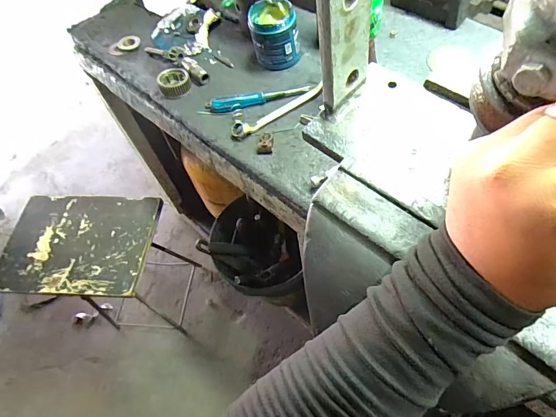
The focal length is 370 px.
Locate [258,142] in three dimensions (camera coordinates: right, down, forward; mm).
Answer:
(-32, -117, 663)

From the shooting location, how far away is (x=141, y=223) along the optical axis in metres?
0.997

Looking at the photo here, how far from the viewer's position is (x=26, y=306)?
4.903 feet

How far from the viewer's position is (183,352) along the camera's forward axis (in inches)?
52.54

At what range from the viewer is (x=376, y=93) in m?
0.330

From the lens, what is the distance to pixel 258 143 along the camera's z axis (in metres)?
0.658

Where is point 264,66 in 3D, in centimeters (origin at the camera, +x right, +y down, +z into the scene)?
(-2.6, -29.4, 76.7)

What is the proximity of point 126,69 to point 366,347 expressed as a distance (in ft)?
2.770

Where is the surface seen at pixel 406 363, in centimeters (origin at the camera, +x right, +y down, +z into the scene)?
(6.6, 7.9, 18.3)

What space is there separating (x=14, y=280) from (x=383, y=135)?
39.37 inches

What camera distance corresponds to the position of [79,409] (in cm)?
137.6

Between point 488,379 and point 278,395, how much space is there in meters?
0.125

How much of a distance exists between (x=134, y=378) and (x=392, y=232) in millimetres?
1312

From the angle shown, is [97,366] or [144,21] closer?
[144,21]

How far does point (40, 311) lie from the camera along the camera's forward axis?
1.489 meters

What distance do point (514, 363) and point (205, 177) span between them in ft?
3.391

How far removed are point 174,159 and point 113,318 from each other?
2.058 ft

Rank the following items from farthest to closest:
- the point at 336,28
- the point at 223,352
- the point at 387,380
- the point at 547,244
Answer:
the point at 223,352, the point at 336,28, the point at 387,380, the point at 547,244

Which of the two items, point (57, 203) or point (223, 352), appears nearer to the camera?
point (57, 203)

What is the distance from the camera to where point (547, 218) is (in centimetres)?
12.2

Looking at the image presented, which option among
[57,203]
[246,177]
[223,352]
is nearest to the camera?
[246,177]

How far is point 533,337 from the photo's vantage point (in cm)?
20.0

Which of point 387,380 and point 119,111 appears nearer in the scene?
point 387,380
